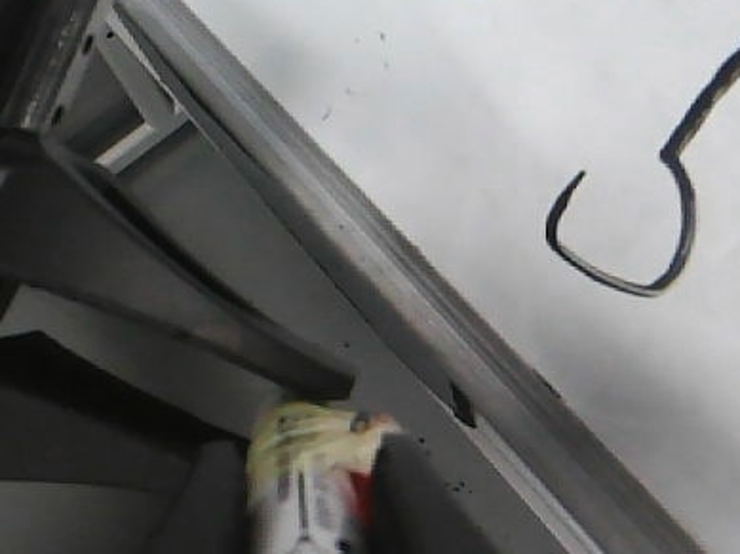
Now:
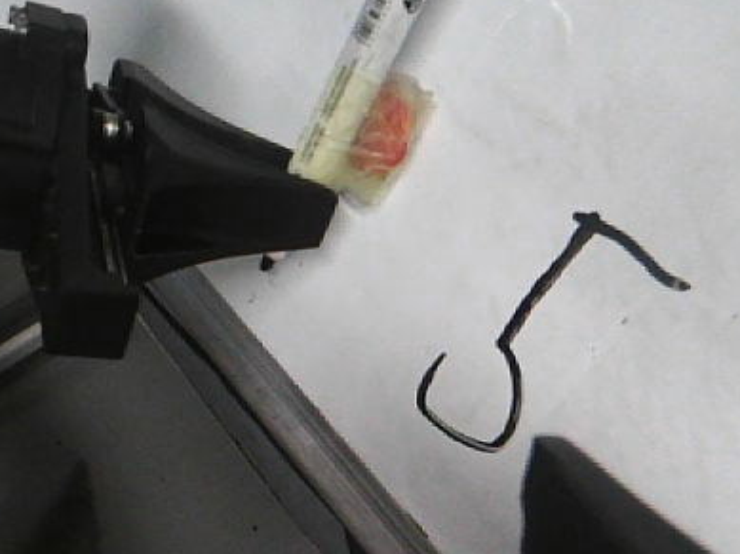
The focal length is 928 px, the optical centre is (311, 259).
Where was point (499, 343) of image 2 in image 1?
[663, 154]
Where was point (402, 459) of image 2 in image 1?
[526, 306]
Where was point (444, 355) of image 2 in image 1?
[583, 173]
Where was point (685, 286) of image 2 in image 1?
out of view
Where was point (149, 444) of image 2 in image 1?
[233, 267]
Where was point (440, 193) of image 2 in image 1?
out of view
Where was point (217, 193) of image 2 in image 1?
moved
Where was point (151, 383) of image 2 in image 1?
[230, 206]
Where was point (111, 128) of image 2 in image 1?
moved
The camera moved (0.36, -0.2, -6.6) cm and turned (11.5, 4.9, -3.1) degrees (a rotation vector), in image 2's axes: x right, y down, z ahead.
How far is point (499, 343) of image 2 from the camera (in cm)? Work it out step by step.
Match in image 1: (663, 154)
Lens distortion: small
With the camera's turn undone = (663, 154) rotated by (-11.5, -4.9, 3.1) degrees = (575, 358)
Disparity in x = 575 - 499 = 76 px
Pixels from centre = 575 - 311 = 264 px
Depth = (focal length * move right - pixels from centre * move ahead) / disparity = (928 * 0.36 - 264 * (-6.6)) / 76 = (334.08 - (-1742.4)) / 76 = 2076.48 / 76 = 27.3 cm
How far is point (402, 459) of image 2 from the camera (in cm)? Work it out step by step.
Match in image 1: (526, 306)
Lens distortion: small
With the camera's turn undone = (526, 306) rotated by (-11.5, -4.9, 3.1) degrees = (441, 505)
Disparity in y = 505 - 459 = 46 px
Pixels from centre = 505 - 259 = 246 px
Depth = (focal length * move down - pixels from centre * move ahead) / disparity = (928 * (-0.2) - 246 * (-6.6)) / 46 = (-185.6 - (-1623.6)) / 46 = 1438 / 46 = 31.3 cm
